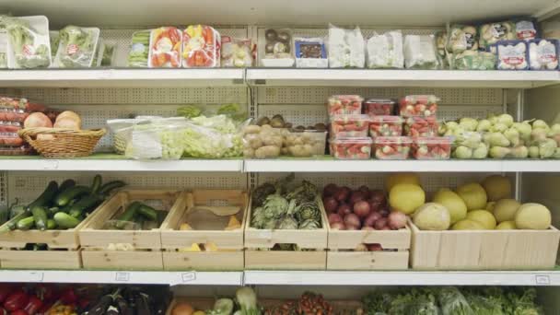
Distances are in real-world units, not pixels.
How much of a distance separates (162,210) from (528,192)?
2095 millimetres

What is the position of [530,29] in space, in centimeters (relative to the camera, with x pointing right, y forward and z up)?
(125, 190, 64)

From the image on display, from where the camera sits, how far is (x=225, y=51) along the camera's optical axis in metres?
1.92

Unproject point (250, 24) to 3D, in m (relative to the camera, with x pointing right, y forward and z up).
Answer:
(-0.17, 2.13, 0.75)

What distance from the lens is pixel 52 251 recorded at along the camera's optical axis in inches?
67.9

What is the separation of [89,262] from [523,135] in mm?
2076

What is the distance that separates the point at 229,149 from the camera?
1786 mm

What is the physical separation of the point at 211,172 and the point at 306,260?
2.75 ft

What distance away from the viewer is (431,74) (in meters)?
1.67

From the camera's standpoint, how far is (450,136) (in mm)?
1712

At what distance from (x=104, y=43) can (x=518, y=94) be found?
7.69 ft

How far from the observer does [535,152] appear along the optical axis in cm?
173

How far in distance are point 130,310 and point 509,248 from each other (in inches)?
71.2

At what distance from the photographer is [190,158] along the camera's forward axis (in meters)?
1.73

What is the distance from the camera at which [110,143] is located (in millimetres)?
2213

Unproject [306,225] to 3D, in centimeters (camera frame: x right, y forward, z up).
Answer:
(12, 174, -31)

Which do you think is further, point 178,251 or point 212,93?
point 212,93

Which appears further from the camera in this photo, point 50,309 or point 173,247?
point 50,309

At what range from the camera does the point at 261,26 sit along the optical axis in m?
2.14

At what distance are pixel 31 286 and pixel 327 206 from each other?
1686mm

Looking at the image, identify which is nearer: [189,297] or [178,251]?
[178,251]
